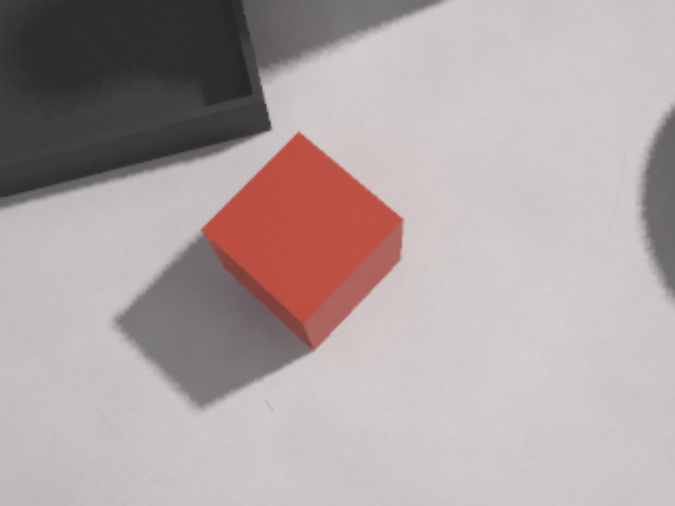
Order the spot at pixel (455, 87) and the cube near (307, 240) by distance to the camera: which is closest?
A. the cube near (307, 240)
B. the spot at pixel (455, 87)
A.
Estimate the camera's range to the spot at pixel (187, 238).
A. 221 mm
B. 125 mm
A.
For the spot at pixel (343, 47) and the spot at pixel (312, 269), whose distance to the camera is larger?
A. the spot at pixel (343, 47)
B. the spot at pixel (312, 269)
A.
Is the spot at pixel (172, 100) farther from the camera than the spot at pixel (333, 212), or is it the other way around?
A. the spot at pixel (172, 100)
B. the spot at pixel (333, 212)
A.
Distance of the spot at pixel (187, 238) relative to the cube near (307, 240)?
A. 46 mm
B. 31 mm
A.
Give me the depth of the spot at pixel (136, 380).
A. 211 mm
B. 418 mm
A.
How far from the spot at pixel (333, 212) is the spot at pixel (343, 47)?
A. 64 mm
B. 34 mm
A.
